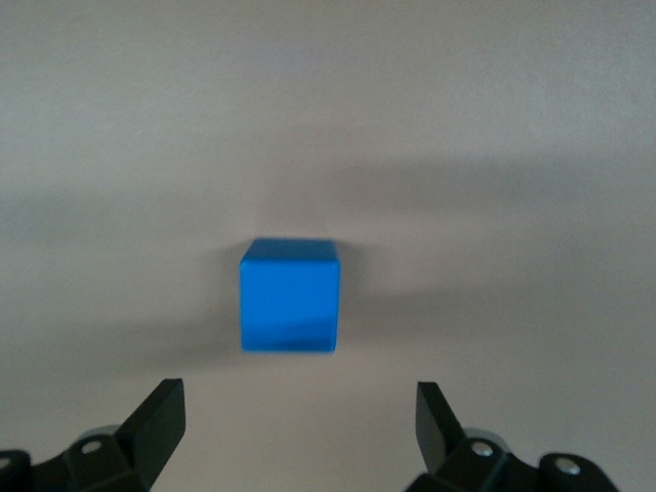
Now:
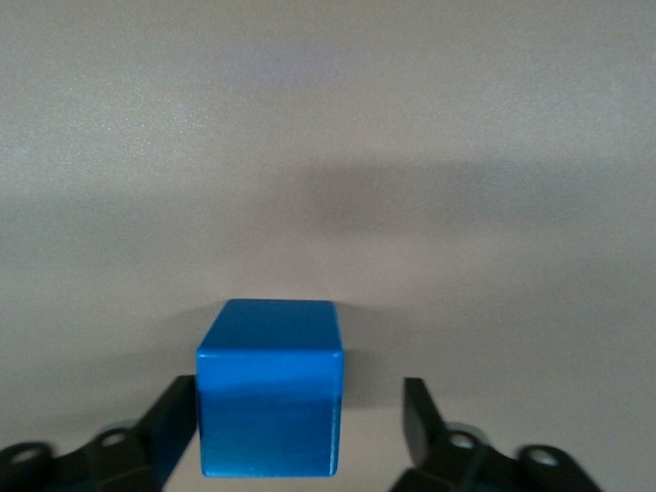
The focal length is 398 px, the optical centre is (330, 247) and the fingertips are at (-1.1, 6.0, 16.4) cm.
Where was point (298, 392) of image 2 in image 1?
[309, 291]
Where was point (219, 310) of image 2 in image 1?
[249, 244]
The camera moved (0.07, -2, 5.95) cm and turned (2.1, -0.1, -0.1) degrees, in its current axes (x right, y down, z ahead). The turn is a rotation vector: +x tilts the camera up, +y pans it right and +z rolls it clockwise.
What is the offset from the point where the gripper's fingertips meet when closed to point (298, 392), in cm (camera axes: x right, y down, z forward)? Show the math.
Same point in image 1: (309, 291)
Lens distortion: small
Corrected for the turn = (309, 291) rotated by (-2.1, 0.1, 0.1) degrees = (310, 306)
Parallax in y = 306 - 392 = -86 px
Pixels from centre = 306 - 247 = 59 px
Depth = (focal length × move down - pixels from centre × move ahead) / parallax = (398 × (-2) - 59 × 5.95) / (-86) = (-796 - 351.05) / (-86) = -1147.05 / (-86) = 13.3 cm
Right of the camera = (x - centre x) × depth / focal length = (298 - 330) × 13.3 / 398 = -1.1 cm
Down from the camera = (y - centre y) × depth / focal length = (392 - 247) × 13.3 / 398 = 4.8 cm
From the fingertips = (right, down, depth) - fingertips = (-1.1, 4.8, 13.3) - (-1.1, 6.0, 16.4) = (0.0, -1.2, -3.1) cm
Is that point where the fingertips would close? maybe
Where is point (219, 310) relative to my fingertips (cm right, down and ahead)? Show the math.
Same point in image 1: (249, 244)
Lens distortion: small
Corrected for the turn = (249, 244) rotated by (-2.1, 0.1, 0.1) degrees = (250, 258)
Parallax in y = 258 - 310 = -52 px
Pixels from centre = 258 - 247 = 11 px
Depth = (focal length × move down - pixels from centre × move ahead) / parallax = (398 × (-2) - 11 × 5.95) / (-52) = (-796 - 65.45) / (-52) = -861.45 / (-52) = 16.6 cm
Right of the camera = (x - centre x) × depth / focal length = (219 - 330) × 16.6 / 398 = -4.6 cm
Down from the camera = (y - centre y) × depth / focal length = (310 - 247) × 16.6 / 398 = 2.6 cm
From the fingertips = (right, down, depth) - fingertips = (-4.6, 2.6, 16.6) - (-1.1, 6.0, 16.4) = (-3.5, -3.4, 0.2) cm
Is that point where the fingertips would close? no
